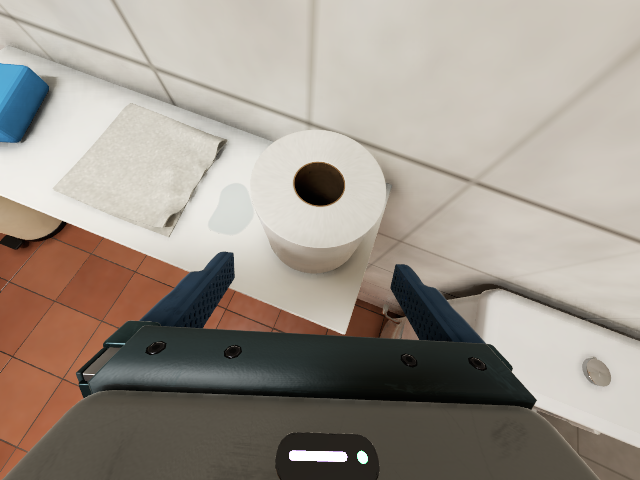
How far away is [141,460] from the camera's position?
0.133 feet

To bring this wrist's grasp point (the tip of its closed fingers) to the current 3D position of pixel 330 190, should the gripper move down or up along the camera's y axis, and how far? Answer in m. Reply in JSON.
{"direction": "up", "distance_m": 0.070}

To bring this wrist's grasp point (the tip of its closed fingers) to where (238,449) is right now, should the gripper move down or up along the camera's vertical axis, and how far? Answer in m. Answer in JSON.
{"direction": "down", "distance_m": 0.018}

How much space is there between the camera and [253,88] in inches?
9.95

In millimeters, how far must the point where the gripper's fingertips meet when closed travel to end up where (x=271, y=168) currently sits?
92

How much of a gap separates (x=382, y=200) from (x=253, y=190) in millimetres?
103

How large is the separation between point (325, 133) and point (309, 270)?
0.14 meters

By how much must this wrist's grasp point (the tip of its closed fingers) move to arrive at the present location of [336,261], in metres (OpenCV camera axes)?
(0.020, -0.001, 0.064)

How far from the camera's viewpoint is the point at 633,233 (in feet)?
0.79

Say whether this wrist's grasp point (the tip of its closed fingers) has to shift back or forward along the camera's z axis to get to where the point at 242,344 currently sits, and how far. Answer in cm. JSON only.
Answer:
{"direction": "back", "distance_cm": 9.5}

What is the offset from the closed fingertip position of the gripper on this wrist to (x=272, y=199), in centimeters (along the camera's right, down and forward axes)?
(-3.3, -5.3, 1.8)

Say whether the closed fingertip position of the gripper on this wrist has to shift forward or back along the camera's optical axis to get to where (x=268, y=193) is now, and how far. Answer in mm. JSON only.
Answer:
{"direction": "forward", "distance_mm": 19}

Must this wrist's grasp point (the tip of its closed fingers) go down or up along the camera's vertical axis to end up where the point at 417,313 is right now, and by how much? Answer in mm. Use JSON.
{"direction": "down", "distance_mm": 18}

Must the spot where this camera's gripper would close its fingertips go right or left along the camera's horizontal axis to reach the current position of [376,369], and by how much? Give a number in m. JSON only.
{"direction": "right", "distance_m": 0.019}

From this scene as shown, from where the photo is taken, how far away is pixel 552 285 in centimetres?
39.2

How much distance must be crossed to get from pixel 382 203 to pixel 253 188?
0.10 m

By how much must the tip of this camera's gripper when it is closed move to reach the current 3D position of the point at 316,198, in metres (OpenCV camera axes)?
(0.000, -0.067, 0.090)

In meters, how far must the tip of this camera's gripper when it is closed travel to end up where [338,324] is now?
0.11

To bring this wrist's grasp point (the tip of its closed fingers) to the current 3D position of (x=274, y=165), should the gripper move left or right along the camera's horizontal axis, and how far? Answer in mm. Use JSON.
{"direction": "left", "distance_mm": 34}

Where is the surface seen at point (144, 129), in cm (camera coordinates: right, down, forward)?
(-23.3, -14.7, 30.7)
